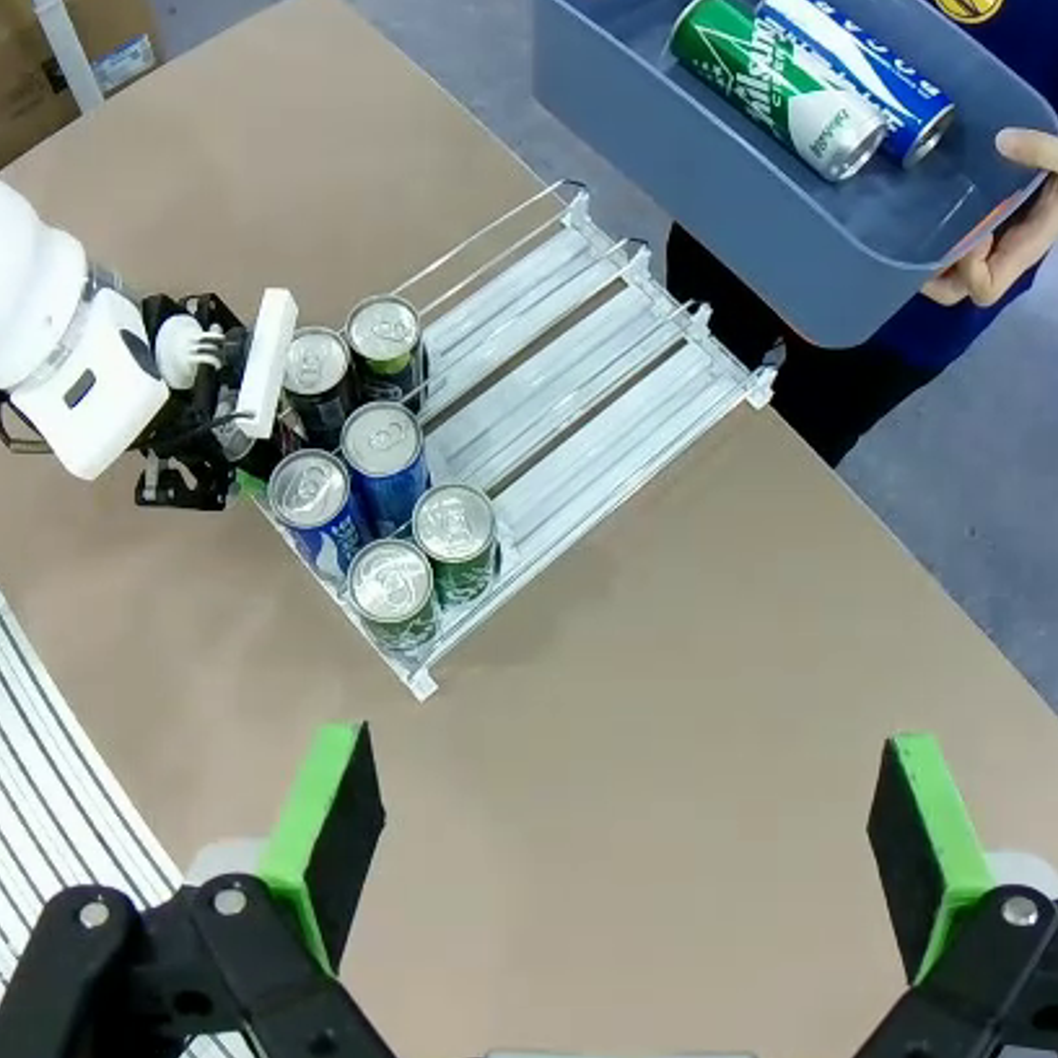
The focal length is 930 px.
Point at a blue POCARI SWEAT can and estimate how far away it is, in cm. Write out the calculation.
Pixel: (309, 496)
Endpoints: (290, 535), (348, 491)
Apparent size = sqrt((348 - 290)**2 + (535 - 491)**2) = 73 px
True size ~ 4.6 cm
Depth = focal length * true size / apparent size = 930 * 4.6 / 73 = 58.6 cm
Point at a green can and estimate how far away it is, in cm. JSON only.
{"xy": [735, 53], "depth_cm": 50.5}
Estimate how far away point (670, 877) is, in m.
0.634
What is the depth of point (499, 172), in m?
0.824
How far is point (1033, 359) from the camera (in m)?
1.937
